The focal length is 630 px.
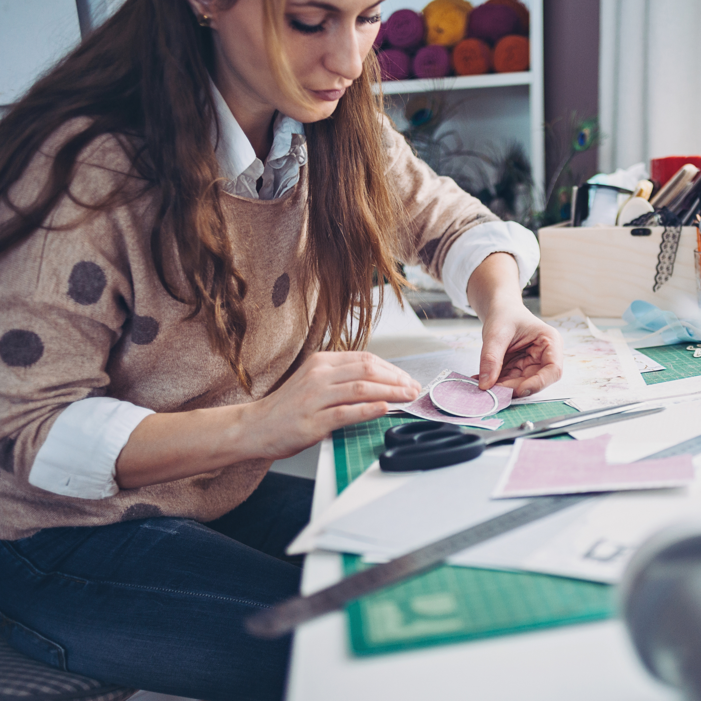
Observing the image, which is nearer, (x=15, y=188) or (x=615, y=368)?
(x=15, y=188)

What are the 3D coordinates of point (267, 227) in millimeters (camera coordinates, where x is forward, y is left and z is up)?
(770, 101, 150)

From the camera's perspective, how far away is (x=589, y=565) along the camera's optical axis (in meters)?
0.35

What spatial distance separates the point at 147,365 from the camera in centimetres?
69

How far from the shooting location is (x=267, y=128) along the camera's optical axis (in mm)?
810

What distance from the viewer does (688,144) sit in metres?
1.32

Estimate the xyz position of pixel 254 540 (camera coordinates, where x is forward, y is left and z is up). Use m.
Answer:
(0.82, 0.12, -0.25)

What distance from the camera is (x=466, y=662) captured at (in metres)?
0.30

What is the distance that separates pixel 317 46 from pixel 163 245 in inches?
9.8

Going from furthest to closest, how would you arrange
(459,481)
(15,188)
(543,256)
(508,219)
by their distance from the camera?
(508,219)
(543,256)
(15,188)
(459,481)

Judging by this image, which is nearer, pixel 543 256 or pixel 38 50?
pixel 543 256

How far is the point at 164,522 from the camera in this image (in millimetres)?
679

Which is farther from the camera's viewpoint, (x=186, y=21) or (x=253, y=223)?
(x=253, y=223)

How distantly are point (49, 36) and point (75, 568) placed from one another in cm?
140

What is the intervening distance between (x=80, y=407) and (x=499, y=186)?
121 cm

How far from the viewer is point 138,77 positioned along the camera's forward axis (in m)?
0.67

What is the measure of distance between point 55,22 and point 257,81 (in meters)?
1.20

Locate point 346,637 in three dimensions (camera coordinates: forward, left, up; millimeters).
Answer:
(321, 2, -146)

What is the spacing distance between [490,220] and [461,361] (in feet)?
0.88

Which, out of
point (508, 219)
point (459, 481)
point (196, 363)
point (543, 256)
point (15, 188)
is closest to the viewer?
point (459, 481)

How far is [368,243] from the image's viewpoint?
82cm

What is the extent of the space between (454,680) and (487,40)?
1450 mm

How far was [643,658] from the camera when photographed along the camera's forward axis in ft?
0.81
